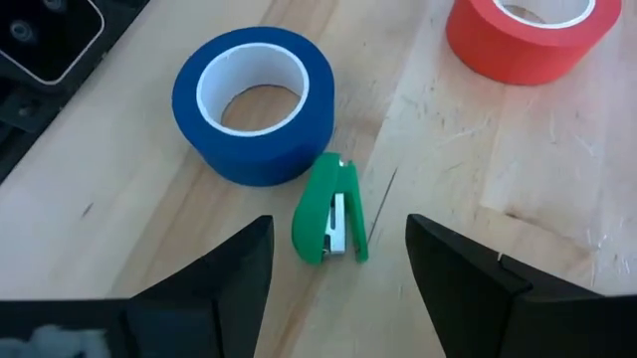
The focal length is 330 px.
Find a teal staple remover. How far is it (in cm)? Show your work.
Pixel: (330, 199)
Opposite edges: (325, 153), (330, 254)
Size in pixels = √((330 − 325)² + (254 − 153)²) = 101 px
True size ≈ 3.6 cm
Distance from the camera = focal length × true size ÷ size in pixels = 330 × 3.6 ÷ 101 = 11.8 cm
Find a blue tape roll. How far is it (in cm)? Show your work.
Pixel: (255, 56)
Opposite edges: (172, 106), (333, 106)
Size in pixels = 333 − 172 = 161 px
True size ≈ 5.8 cm
Distance from the camera = focal length × true size ÷ size in pixels = 330 × 5.8 ÷ 161 = 11.9 cm
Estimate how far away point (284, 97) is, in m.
0.143
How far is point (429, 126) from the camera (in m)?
0.136
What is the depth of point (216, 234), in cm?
12.2
